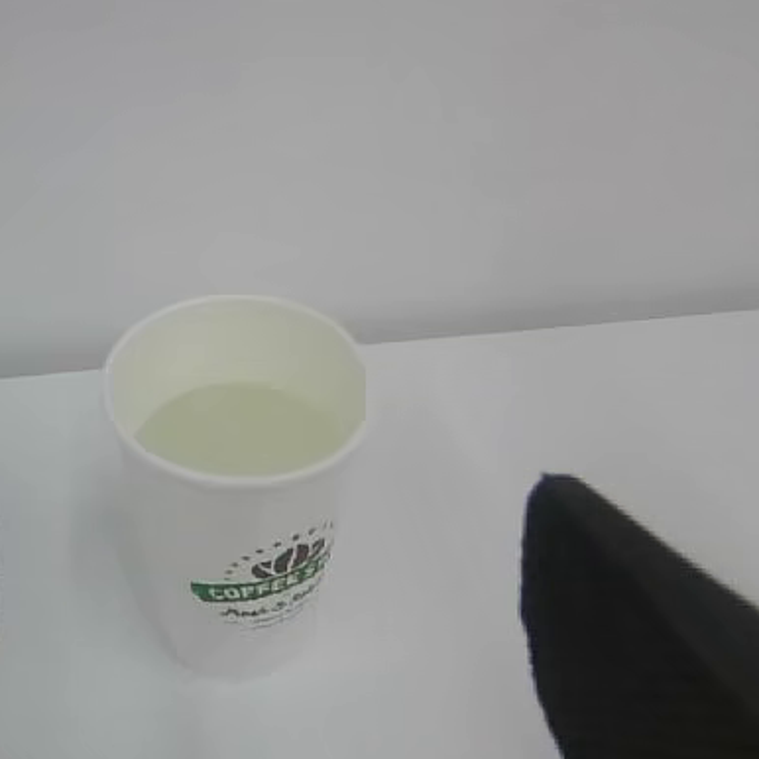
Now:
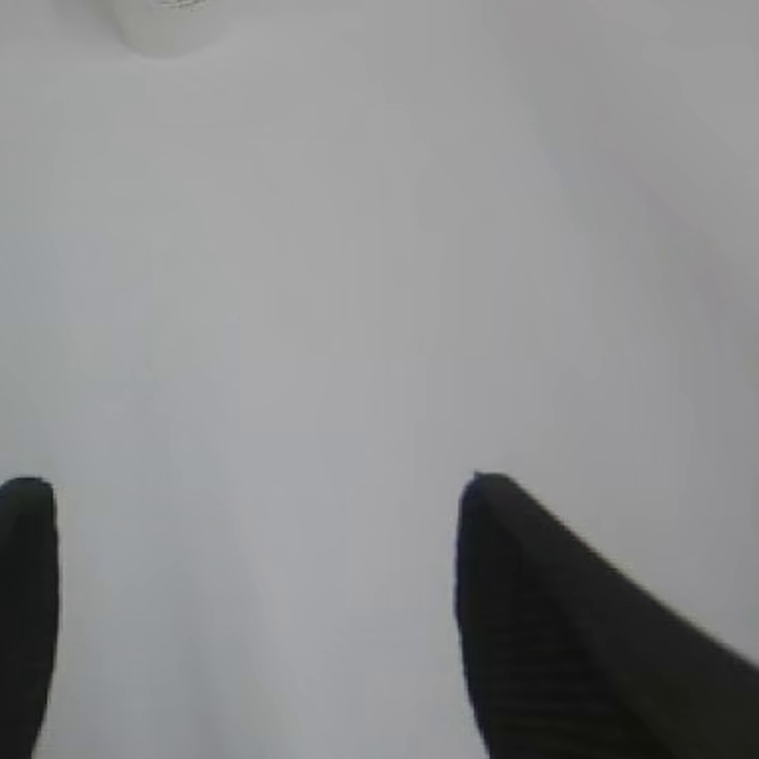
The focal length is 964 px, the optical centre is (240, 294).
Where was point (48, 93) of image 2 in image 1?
[36, 740]
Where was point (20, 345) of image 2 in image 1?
out of view
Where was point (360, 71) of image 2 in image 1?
[527, 751]
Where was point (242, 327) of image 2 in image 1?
out of view
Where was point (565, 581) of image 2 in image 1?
on the gripper
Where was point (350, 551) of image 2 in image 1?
out of view
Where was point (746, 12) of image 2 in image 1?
out of view
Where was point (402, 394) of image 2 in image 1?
out of view
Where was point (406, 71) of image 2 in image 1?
out of view
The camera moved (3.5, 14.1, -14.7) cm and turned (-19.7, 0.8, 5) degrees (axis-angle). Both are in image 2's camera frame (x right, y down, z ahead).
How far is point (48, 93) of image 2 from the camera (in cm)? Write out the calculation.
Same point in image 1: (36, 740)
Lens distortion: small
Without the rotation = (36, 740) rotated by (19.7, -0.8, -5) degrees = (64, 396)
Disparity in y = 396 - 93 = 303 px
Pixels from centre = 396 - 294 = 102 px
Depth = (focal length · move down - pixels from centre · move ahead) / disparity = (964 · 14.1 - 102 · (-14.7)) / 303 = (13592.4 - (-1499.4)) / 303 = 15091.8 / 303 = 49.8 cm
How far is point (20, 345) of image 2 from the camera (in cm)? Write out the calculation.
Same point in image 1: out of view, so can't triangulate
Depth by eye ≈ 41.3 cm
